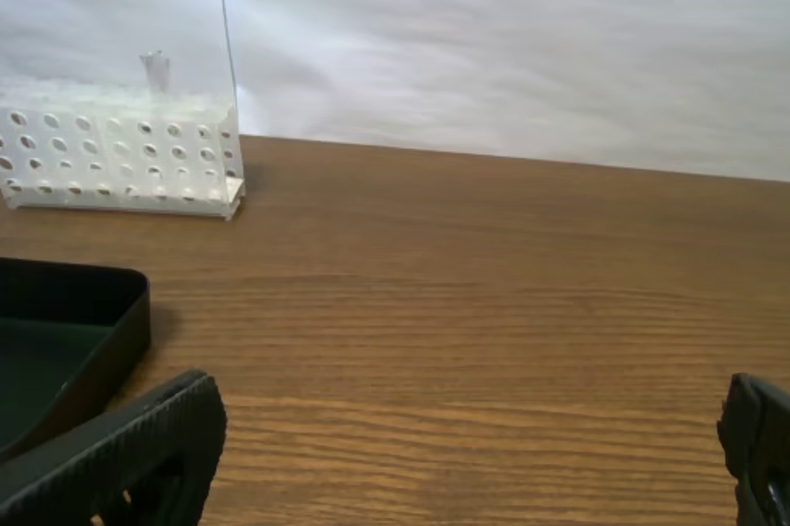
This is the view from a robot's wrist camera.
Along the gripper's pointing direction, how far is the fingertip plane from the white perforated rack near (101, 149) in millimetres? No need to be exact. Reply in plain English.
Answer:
About 300 mm.
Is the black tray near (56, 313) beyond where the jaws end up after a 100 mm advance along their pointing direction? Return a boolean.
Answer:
true
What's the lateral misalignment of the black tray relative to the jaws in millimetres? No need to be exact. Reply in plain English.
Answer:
Approximately 272 mm to the left.
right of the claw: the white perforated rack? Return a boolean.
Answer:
false
